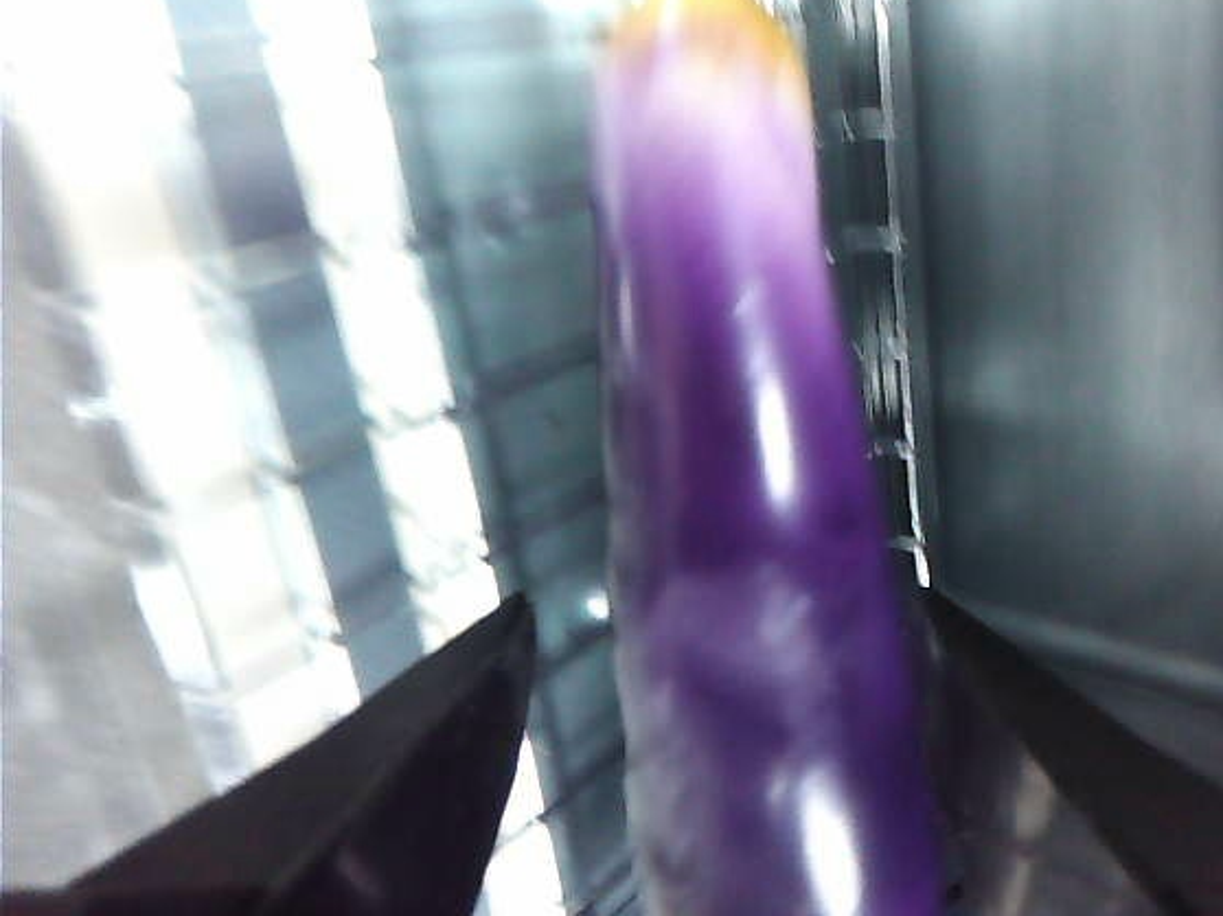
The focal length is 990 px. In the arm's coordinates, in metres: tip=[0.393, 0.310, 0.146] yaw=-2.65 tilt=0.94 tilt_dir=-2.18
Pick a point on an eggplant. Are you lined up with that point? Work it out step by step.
Eggplant: pixel (781, 800)
Spot straight below the gripper: (726, 624)
Error right in the picture ≈ -0.002 m
Error up in the picture ≈ -0.018 m
Picture right, in the arm's axes = (cos(yaw), sin(yaw)) = (cos(-2.65), sin(-2.65)) = (-0.882, -0.472)
Picture up, in the arm's axes = (-sin(yaw), cos(yaw)) = (0.472, -0.882)
Move = error right * picture right + error up * picture up = -0.002 * (-0.882, -0.472) + (-0.018) * (0.472, -0.882) = (-0.007, 0.017) m
Target = tip + move = (0.393, 0.310) + (-0.007, 0.017) = (0.386, 0.327) m
Distance to move = sqrt((-0.007)^2 + 0.017^2) = 0.018 m
Lined up (within 0.02 m)? 0.018 < 0.02, so yes
